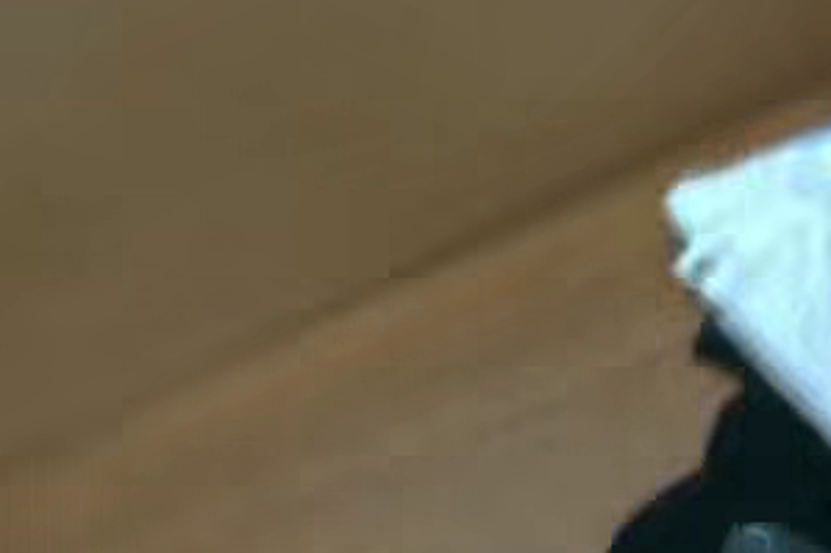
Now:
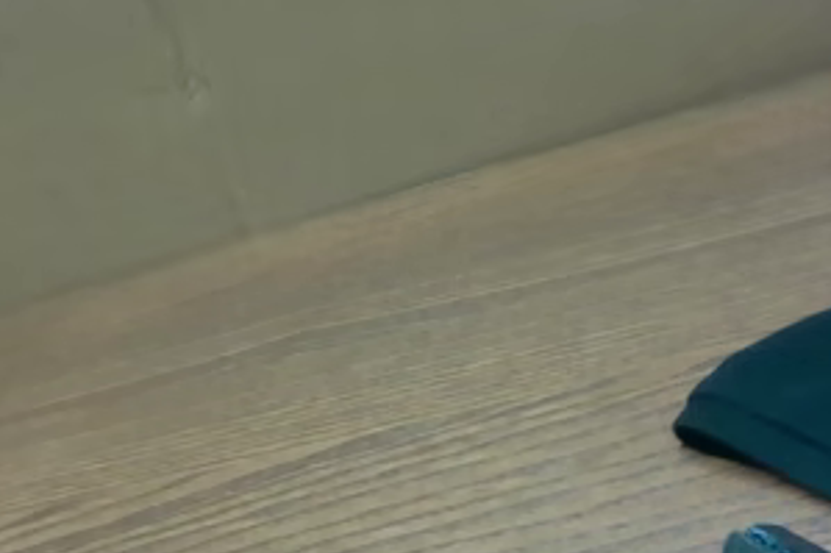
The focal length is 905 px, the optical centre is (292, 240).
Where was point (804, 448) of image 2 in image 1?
out of view
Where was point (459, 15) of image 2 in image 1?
[329, 184]
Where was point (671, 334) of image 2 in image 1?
[567, 493]
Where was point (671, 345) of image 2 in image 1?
[569, 505]
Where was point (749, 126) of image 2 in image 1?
[584, 239]
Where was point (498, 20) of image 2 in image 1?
[363, 182]
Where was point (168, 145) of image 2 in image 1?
[84, 339]
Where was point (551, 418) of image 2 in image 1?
out of view
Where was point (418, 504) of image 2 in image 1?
out of view
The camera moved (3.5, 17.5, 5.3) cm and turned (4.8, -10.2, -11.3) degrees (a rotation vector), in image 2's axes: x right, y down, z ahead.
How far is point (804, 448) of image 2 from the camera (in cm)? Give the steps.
Match in image 1: out of view, so can't triangulate
Estimated depth ≈ 30.9 cm
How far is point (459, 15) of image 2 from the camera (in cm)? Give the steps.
Match in image 1: (329, 184)
Lens distortion: small
Without the rotation = (329, 184) rotated by (-4.8, 10.2, 11.3) degrees = (495, 284)
Disparity in y = 284 - 15 = 269 px
Pixels from centre = 284 - 240 = 44 px
Depth = (focal length × move down - pixels from centre × move ahead) / disparity = (905 × 17.5 - 44 × 5.3) / 269 = (15837.5 - 233.2) / 269 = 15604.3 / 269 = 58.0 cm
